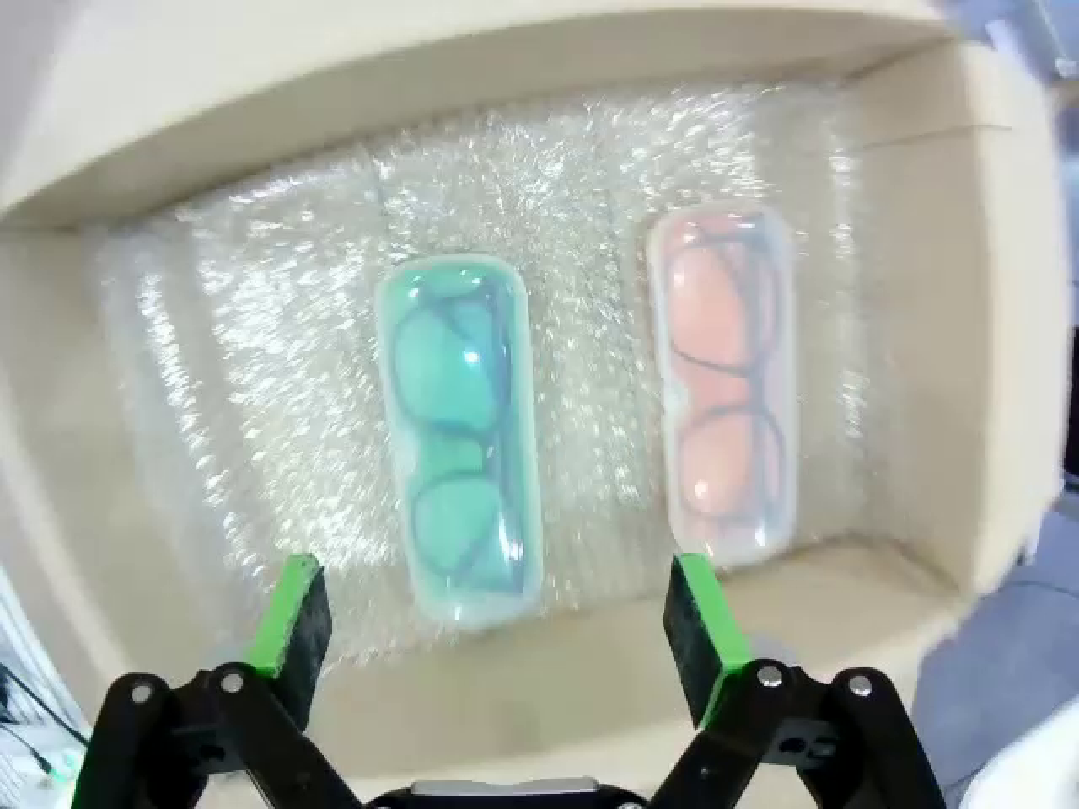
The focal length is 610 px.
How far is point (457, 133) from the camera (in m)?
0.233
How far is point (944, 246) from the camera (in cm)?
21.3
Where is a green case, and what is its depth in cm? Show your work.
Pixel: (459, 440)
Edges: (393, 448), (532, 438)
Apparent size = √((532 - 393)² + (448 - 438)²) = 139 px
True size ≈ 6.2 cm
Depth = focal length · true size / apparent size = 610 · 6.2 / 139 = 27.2 cm
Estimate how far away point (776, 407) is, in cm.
25.5
